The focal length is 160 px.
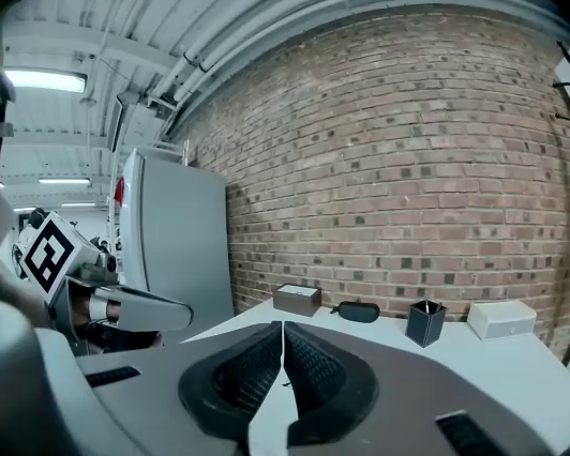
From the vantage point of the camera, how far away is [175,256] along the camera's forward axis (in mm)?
687

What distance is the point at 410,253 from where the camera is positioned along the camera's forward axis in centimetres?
52.9

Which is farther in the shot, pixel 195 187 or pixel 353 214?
pixel 195 187

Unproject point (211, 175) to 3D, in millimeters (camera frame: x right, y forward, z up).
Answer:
(-434, 901, 321)

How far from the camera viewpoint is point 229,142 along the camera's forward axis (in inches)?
42.60

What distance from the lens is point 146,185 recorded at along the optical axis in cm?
58.6

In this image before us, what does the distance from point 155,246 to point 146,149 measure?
1025 millimetres

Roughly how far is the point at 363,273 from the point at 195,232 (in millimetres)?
842

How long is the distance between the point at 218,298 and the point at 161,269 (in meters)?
0.39

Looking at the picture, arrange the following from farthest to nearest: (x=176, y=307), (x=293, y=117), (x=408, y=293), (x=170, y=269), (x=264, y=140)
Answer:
(x=264, y=140) → (x=293, y=117) → (x=170, y=269) → (x=408, y=293) → (x=176, y=307)

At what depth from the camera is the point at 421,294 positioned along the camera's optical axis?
494mm

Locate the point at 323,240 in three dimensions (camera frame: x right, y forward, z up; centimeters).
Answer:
(17.3, 72.4, -5.5)

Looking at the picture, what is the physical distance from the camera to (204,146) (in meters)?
1.28

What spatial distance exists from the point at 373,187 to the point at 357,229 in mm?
184

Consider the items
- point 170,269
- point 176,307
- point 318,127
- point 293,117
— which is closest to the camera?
point 176,307

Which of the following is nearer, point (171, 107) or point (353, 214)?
point (353, 214)

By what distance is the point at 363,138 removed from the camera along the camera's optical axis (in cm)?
62.2

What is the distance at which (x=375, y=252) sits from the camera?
0.60 m

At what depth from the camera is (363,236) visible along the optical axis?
630 millimetres

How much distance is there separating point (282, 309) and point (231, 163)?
3.200ft

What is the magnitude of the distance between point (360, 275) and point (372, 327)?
0.21 m

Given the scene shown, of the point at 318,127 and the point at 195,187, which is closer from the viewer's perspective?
the point at 318,127

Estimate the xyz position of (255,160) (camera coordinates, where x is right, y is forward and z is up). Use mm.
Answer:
(-177, 944, 414)
